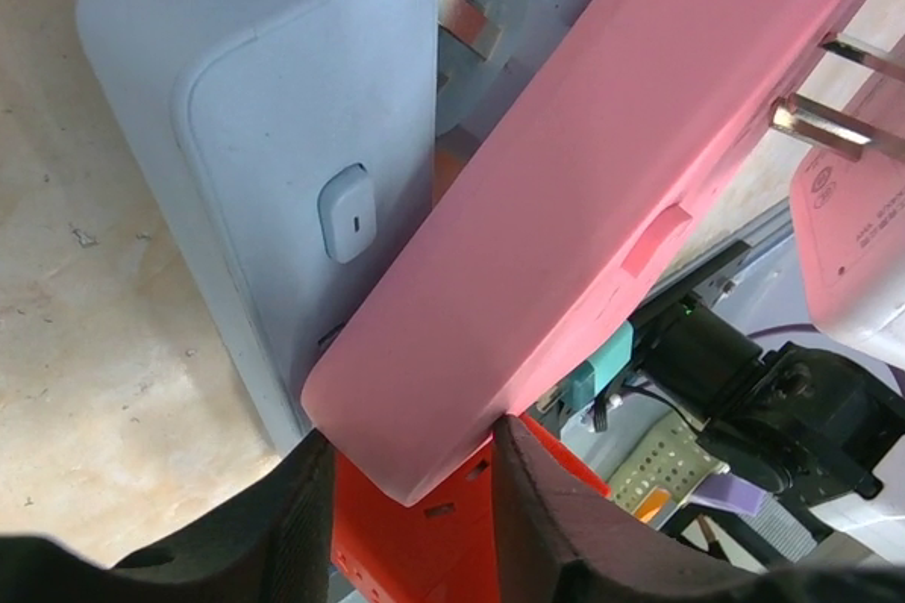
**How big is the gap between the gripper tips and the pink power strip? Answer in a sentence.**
It's 6.1 cm.

